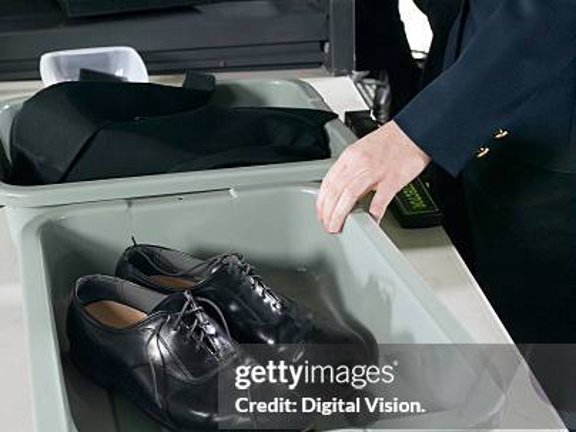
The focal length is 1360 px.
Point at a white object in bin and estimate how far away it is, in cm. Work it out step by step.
Pixel: (93, 62)
Edges: (40, 66), (144, 63)
Size in pixels = √((144 - 40)² + (66 - 63)²) = 104 px
Actual size ≈ 15.7 cm
Distance = focal length × actual size / size in pixels = 1360 × 15.7 / 104 = 205.3 cm
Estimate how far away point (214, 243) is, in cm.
154.4
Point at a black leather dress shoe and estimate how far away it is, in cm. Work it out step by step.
Pixel: (244, 304)
Edges: (127, 250), (372, 358)
Size in pixels = √((372 - 127)² + (358 - 250)²) = 268 px
Actual size ≈ 26.5 cm
Distance = focal length × actual size / size in pixels = 1360 × 26.5 / 268 = 134.5 cm
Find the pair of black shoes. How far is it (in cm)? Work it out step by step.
Pixel: (196, 341)
Edges: (67, 312), (367, 361)
Size in pixels = √((367 - 67)² + (361 - 312)²) = 304 px
Actual size ≈ 29.4 cm
Distance = focal length × actual size / size in pixels = 1360 × 29.4 / 304 = 131.5 cm
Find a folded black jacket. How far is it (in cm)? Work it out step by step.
Pixel: (151, 133)
Edges: (12, 136), (322, 130)
Size in pixels = √((322 - 12)² + (136 - 130)²) = 310 px
Actual size ≈ 37.3 cm
Distance = focal length × actual size / size in pixels = 1360 × 37.3 / 310 = 163.6 cm
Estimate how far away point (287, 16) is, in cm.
210.5
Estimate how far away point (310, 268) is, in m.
1.546
